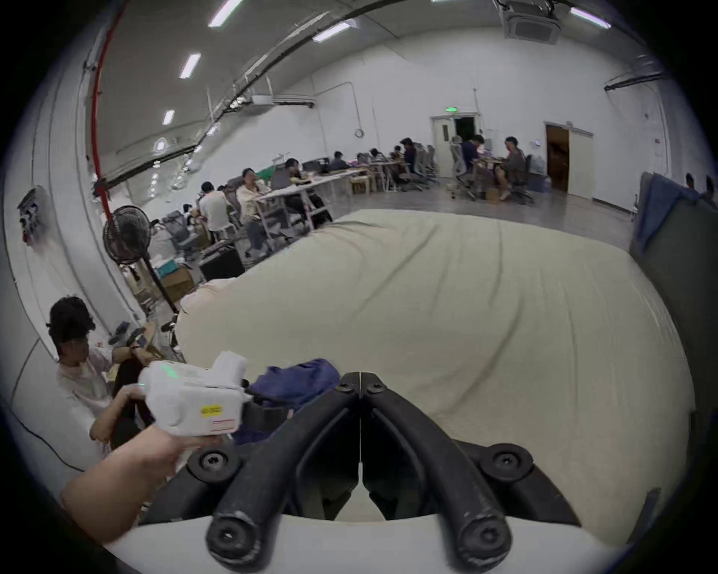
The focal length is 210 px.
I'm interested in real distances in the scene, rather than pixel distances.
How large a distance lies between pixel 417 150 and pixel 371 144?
11.922 ft

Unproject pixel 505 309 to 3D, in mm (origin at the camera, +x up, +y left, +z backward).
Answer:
(-60, -394, -484)

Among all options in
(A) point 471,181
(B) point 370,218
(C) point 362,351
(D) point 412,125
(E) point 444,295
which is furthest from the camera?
(D) point 412,125

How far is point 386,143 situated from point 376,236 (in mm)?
7210

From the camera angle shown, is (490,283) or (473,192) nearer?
(490,283)

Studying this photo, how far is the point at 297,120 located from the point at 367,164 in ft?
18.916

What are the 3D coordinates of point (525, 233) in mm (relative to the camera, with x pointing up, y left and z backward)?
(275, -855, -849)

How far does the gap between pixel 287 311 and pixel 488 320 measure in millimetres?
589

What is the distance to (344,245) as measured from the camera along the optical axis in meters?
1.019

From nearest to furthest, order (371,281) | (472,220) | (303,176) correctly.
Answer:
(371,281)
(472,220)
(303,176)

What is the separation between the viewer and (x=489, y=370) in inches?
14.21

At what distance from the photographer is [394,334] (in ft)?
1.647

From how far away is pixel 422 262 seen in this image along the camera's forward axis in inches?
29.85

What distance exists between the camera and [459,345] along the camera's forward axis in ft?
1.425

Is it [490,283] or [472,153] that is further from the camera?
[472,153]

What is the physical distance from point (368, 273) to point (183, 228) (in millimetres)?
4648

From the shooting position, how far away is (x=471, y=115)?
4309 mm

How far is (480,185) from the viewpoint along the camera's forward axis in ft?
10.633

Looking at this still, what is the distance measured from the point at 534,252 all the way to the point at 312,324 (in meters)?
0.912

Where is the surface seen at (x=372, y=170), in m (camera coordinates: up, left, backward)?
(3.036, -0.352, -4.976)

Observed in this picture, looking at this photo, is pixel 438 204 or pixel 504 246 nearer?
pixel 504 246

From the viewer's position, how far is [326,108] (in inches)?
255.37

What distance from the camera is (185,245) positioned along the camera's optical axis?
3304 millimetres
